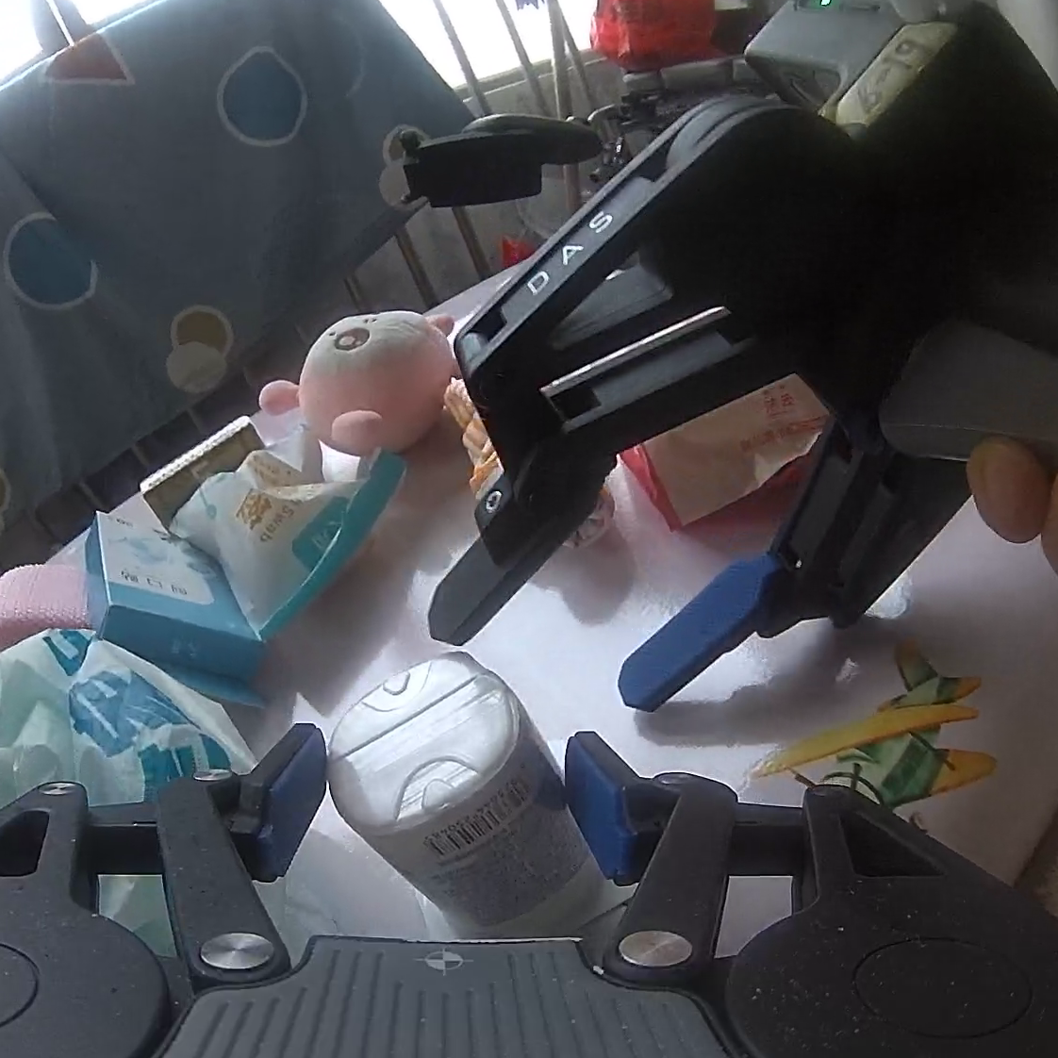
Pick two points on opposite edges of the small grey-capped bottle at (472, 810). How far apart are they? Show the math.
Physical size ≈ 3.9 cm
Edge pixels: (385, 861), (554, 764)
Size in pixels = √((554 - 385)² + (861 - 764)²) = 195 px
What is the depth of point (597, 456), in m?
0.135
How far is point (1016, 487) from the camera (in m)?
0.088
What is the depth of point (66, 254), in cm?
111.9
